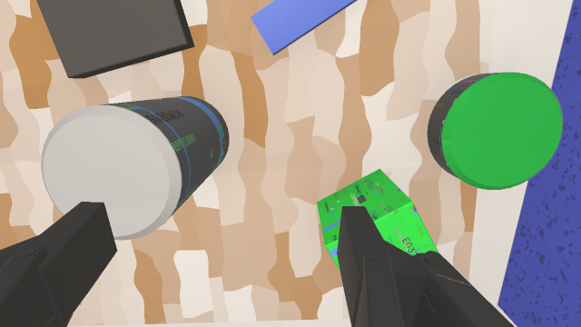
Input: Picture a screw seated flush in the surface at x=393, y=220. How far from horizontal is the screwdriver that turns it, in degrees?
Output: 90 degrees
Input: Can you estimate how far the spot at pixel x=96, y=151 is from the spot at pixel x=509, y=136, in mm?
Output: 256 mm
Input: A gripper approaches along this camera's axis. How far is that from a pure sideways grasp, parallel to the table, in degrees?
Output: 76 degrees
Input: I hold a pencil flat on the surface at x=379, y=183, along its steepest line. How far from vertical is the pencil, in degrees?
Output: 0 degrees
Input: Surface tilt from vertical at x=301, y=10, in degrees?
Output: 90 degrees
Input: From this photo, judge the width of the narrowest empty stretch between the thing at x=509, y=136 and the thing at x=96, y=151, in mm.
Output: 159 mm
